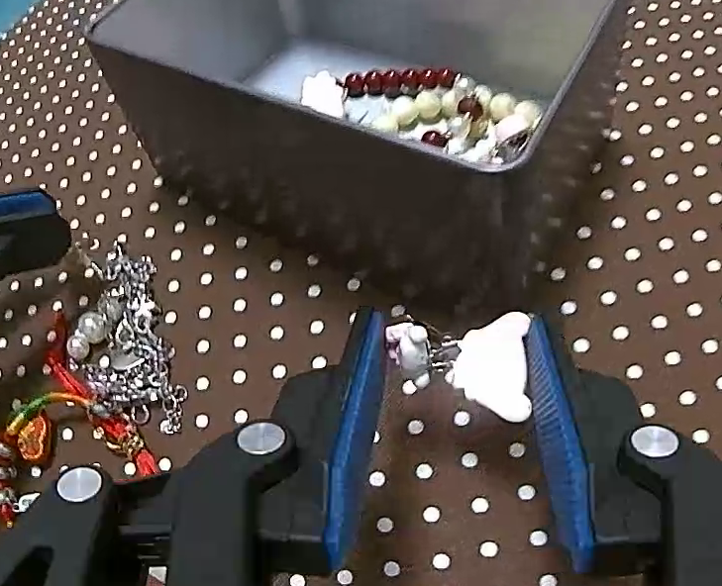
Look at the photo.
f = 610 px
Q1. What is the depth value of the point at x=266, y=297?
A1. about 18.6 cm

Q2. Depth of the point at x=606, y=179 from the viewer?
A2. about 18.5 cm

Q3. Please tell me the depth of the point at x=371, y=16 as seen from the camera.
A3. about 21.8 cm

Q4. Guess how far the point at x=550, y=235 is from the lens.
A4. about 16.2 cm

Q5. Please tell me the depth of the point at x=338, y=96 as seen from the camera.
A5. about 20.9 cm

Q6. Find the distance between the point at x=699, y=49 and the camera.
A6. about 20.9 cm

